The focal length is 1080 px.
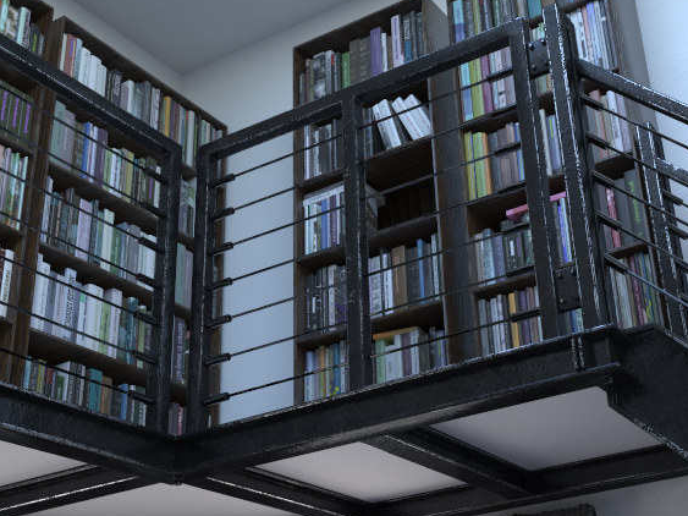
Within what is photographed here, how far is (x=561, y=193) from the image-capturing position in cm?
311

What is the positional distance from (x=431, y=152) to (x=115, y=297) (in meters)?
1.15

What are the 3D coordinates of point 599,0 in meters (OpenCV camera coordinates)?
(0.78, -0.79, 3.26)

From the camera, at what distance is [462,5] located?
3.60 m

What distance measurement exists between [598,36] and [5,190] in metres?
1.85

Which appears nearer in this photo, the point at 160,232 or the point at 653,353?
the point at 653,353

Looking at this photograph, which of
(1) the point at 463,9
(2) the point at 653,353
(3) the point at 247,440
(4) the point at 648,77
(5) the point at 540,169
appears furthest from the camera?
(1) the point at 463,9

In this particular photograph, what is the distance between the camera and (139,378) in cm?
369

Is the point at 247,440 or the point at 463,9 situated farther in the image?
the point at 463,9

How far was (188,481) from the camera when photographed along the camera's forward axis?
2713 millimetres

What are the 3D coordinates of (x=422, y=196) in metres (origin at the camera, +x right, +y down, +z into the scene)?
(0.27, -0.21, 3.73)

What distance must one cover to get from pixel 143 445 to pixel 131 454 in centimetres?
5

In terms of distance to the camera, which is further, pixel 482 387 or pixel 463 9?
pixel 463 9

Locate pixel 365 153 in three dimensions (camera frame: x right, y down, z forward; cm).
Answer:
(7, -35, 362)

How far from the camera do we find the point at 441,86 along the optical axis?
3588mm

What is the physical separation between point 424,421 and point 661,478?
91 centimetres

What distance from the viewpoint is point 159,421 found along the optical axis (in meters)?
2.68

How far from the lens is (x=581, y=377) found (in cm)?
212

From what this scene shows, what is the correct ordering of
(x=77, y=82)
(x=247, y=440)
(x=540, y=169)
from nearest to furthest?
(x=540, y=169) < (x=247, y=440) < (x=77, y=82)

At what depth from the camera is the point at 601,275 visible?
2261 millimetres

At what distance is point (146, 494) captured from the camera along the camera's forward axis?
123 inches

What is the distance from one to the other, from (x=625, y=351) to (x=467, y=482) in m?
0.84

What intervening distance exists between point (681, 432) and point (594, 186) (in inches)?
23.3
